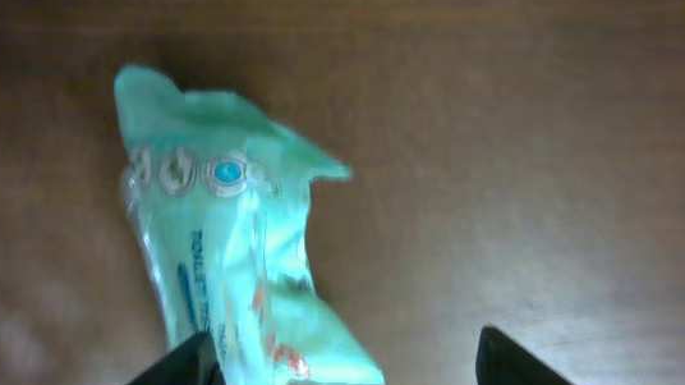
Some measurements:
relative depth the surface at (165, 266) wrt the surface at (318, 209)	-1.6 inches
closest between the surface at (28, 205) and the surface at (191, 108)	The surface at (191, 108)
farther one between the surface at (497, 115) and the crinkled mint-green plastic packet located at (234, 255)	The surface at (497, 115)
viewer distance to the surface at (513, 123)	6.4 inches
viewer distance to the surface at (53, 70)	5.7 inches
